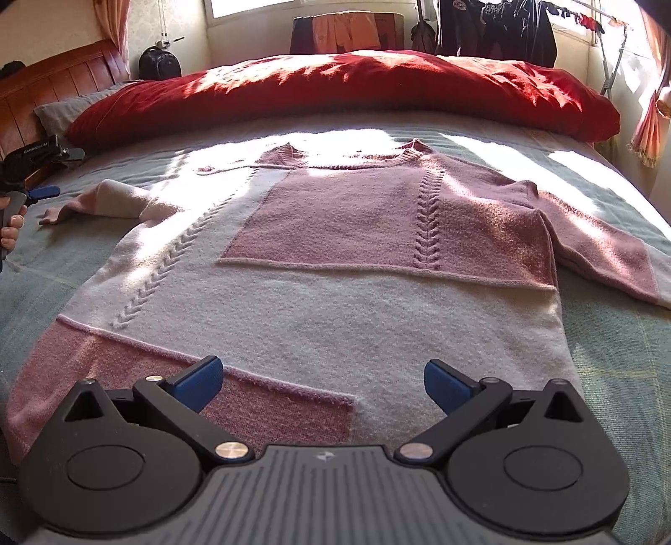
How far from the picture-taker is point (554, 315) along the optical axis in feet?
0.587

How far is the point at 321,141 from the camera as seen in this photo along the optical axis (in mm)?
495

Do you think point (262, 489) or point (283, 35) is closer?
point (262, 489)

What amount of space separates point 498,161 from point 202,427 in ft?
1.648

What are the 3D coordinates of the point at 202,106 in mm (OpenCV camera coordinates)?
(-324, -482, 681)

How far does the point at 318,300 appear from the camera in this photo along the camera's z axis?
21.5 cm

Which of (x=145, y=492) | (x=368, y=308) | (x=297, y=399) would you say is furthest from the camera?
(x=368, y=308)

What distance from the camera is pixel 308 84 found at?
2.043ft

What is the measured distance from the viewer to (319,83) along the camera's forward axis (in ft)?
2.024

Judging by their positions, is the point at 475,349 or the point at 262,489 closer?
the point at 262,489

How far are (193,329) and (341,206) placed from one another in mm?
178

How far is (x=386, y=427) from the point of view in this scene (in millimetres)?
151

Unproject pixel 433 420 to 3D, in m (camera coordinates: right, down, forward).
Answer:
(0.058, 0.071, 0.150)

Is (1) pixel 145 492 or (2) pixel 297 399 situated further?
(2) pixel 297 399

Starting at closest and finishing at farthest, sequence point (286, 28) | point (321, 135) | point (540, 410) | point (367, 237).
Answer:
point (540, 410), point (367, 237), point (321, 135), point (286, 28)

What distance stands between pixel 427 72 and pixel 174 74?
1.727m

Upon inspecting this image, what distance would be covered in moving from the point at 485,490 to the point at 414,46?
2.137 meters

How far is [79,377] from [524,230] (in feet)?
1.240

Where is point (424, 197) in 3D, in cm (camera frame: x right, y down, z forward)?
(9.5, -8.7, 28.1)

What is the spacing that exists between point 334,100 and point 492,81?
389 mm

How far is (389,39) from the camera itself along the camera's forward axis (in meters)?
1.351

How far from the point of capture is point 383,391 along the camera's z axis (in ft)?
0.537

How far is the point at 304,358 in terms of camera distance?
0.602 feet
